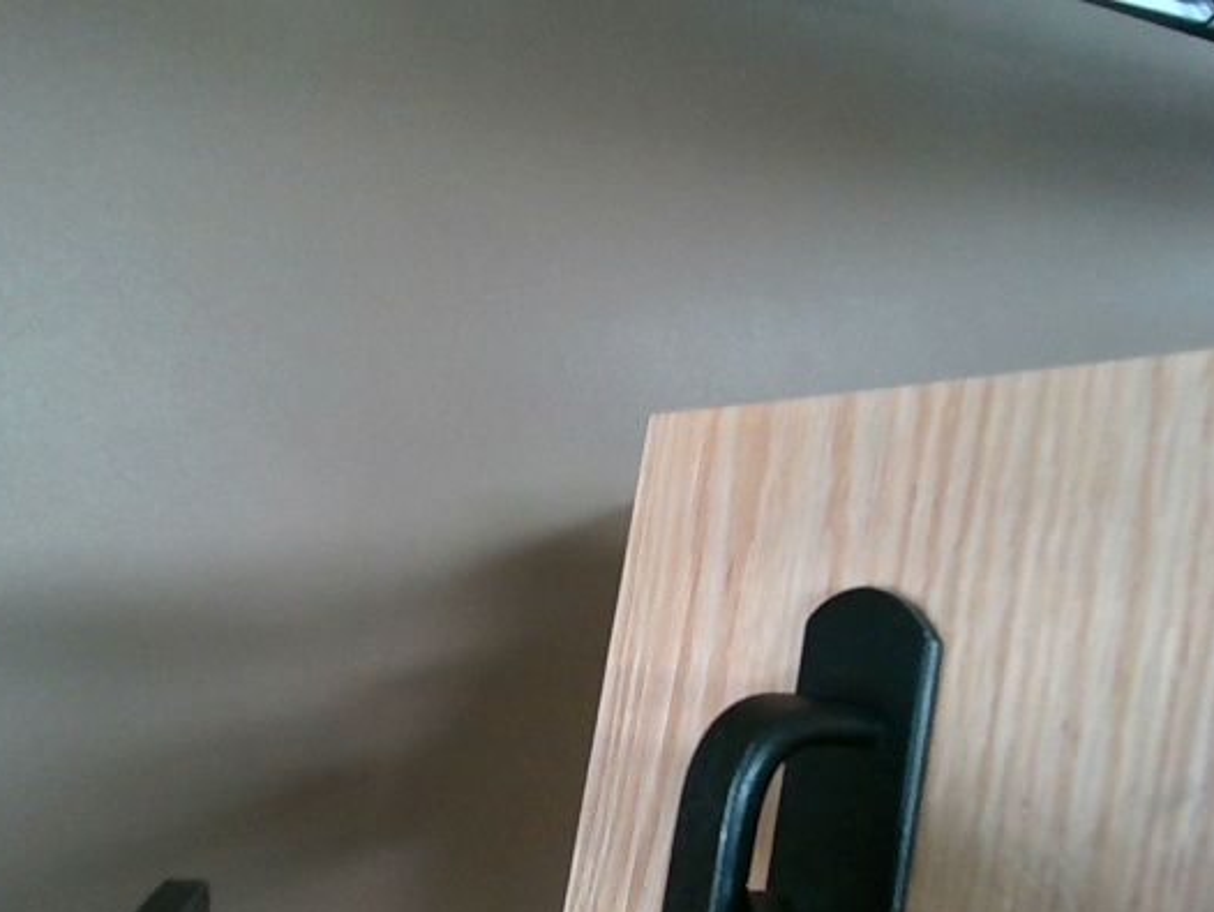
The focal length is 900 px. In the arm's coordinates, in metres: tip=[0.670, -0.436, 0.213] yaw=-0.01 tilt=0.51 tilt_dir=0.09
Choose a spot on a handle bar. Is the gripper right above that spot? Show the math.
Handle bar: at (709, 901)
Going straight down, the gripper lands at: (229, 645)
Offset right in the picture ≈ 0.025 m
Offset up in the picture ≈ 0.001 m
Picture right, in the arm's axes = (cos(yaw), sin(yaw)) = (cos(-0.01), sin(-0.01)) = (1.000, -0.010)
Picture up, in the arm's axes = (-sin(yaw), cos(yaw)) = (0.010, 1.000)
Move = offset right × picture right + offset up × picture up = 0.025 × (1.000, -0.010) + 0.001 × (0.010, 1.000) = (0.025, 0.001) m
Goal = tip + move = (0.670, -0.436) + (0.025, 0.001) = (0.695, -0.435) m
Length of the move = √(0.025² + 0.001²) = 0.025 m
Lined up (within 0.02 m)? 0.025 ≥ 0.02, so no
